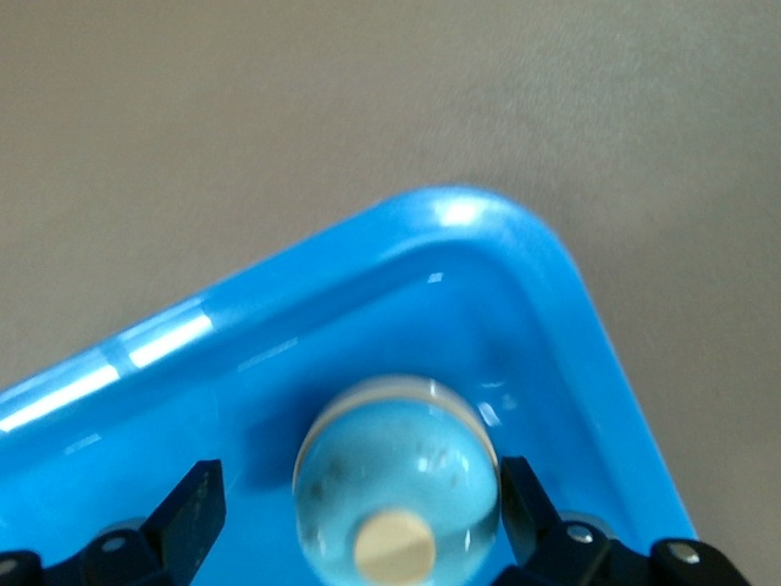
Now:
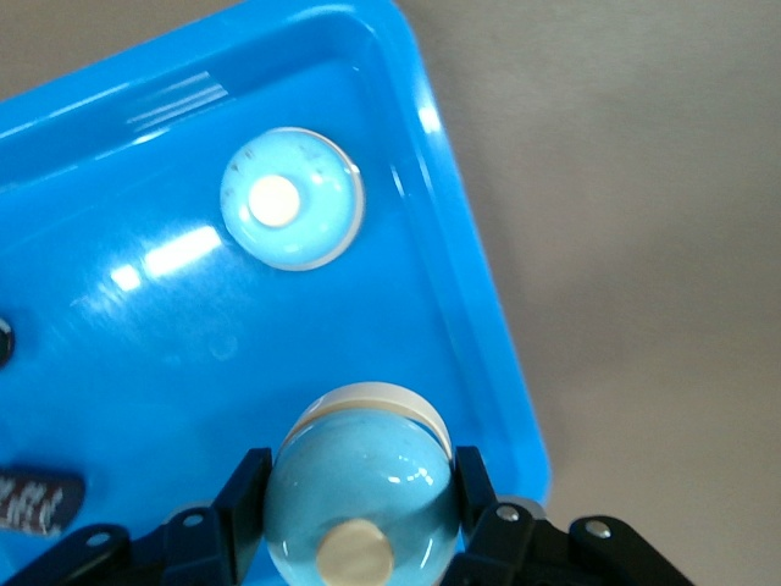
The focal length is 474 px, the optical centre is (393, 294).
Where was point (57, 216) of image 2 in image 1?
[43, 535]
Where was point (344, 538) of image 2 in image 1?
moved
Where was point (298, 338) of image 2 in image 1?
out of view
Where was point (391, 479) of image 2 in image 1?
moved
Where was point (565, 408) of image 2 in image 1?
out of view
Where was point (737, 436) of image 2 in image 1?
out of view
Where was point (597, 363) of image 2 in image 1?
out of view
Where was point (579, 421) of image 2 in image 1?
out of view
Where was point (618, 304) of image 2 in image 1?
out of view
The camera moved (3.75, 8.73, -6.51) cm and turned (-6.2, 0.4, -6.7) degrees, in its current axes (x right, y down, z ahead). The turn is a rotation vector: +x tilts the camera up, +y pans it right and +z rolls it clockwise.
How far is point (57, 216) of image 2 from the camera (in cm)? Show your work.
Same point in image 1: (43, 535)
Lens distortion: small
Without the rotation = (43, 535) rotated by (6.2, -0.4, 6.7) degrees = (31, 435)
Disparity in y = 435 - 216 = 219 px
Pixels from centre = 435 - 294 = 141 px
Depth = (focal length * move down - pixels from centre * move ahead) / disparity = (474 * 8.73 - 141 * (-6.51)) / 219 = (4138.02 - (-917.91)) / 219 = 5055.93 / 219 = 23.1 cm
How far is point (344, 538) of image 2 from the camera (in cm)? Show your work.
Same point in image 1: it moved, so can't triangulate
Depth ~ 12.3 cm
